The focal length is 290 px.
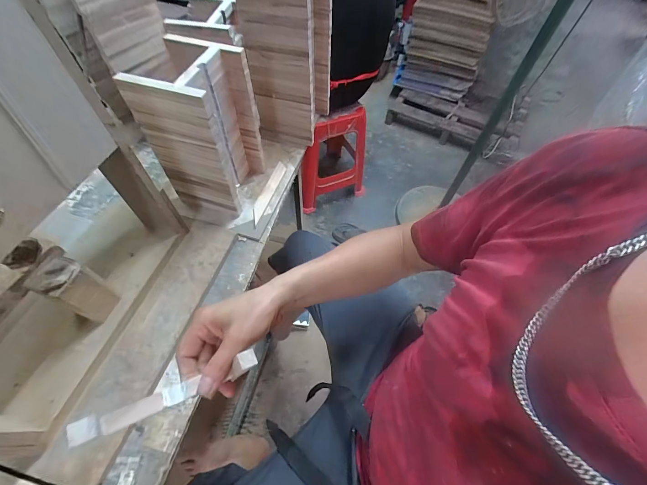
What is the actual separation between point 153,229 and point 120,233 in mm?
83

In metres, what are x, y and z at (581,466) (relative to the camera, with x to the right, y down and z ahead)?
(0.119, 0.104, 0.135)

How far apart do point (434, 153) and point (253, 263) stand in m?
1.435

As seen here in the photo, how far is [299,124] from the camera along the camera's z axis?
29.64 inches

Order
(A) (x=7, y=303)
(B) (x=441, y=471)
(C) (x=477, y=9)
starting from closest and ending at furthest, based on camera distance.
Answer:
(B) (x=441, y=471) < (A) (x=7, y=303) < (C) (x=477, y=9)

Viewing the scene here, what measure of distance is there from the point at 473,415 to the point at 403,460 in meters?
0.127

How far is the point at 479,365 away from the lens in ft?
0.683

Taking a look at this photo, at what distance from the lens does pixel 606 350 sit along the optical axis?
0.141 m

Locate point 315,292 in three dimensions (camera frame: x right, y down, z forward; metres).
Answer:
(-0.011, 0.068, 0.399)

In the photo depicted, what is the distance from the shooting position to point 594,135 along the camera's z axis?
0.229 metres

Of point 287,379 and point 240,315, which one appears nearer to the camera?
point 240,315

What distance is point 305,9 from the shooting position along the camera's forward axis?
1.781ft

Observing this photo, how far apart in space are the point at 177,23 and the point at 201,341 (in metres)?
0.683

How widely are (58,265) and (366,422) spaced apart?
1.621 ft

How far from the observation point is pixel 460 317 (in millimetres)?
247

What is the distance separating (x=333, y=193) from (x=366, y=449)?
118.9 centimetres

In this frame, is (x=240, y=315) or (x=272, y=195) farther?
(x=272, y=195)

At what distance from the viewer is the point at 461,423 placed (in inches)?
8.46

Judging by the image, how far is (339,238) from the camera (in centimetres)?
138.3

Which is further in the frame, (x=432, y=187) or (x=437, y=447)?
(x=432, y=187)

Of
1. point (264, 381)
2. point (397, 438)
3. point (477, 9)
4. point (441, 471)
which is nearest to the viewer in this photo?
point (441, 471)

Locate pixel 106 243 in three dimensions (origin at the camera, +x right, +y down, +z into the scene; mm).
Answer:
(-439, 1, 589)

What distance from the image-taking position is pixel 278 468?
459 millimetres
